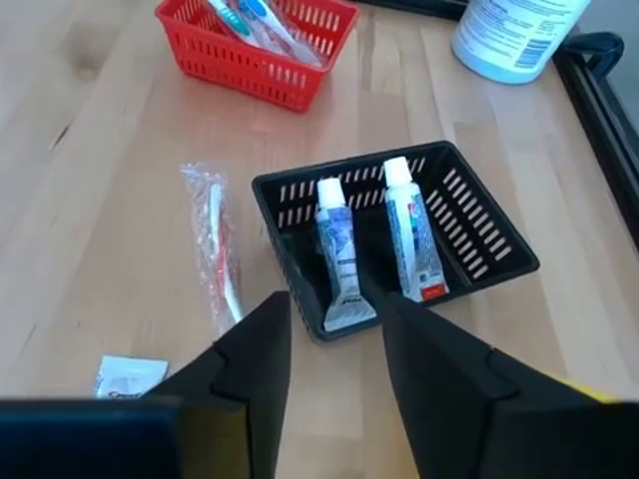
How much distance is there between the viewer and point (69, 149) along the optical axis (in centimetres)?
32.0

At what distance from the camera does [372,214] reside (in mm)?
336

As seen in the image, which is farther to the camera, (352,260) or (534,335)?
(534,335)

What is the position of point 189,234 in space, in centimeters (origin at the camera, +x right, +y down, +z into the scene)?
(-9.1, -0.3, 29.9)

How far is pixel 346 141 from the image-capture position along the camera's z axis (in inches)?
14.98

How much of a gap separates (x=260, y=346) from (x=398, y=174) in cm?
23.8

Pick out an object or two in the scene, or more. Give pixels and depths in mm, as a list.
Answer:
- black basket [483, 241]: 303 mm

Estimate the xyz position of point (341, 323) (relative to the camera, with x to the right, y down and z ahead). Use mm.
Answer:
(14, 53, 274)

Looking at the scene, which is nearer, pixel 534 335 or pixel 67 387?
pixel 67 387

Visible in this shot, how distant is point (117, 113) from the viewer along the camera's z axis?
1.142 feet

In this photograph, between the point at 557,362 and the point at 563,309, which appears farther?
the point at 563,309

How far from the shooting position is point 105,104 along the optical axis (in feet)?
1.152

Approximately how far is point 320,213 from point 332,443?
13.6cm

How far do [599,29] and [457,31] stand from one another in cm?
262.5

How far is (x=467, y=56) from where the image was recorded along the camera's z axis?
0.470 m

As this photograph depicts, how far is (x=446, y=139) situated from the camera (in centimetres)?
40.7

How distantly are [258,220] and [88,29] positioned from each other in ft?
0.887

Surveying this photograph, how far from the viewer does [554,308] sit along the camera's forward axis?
322 mm
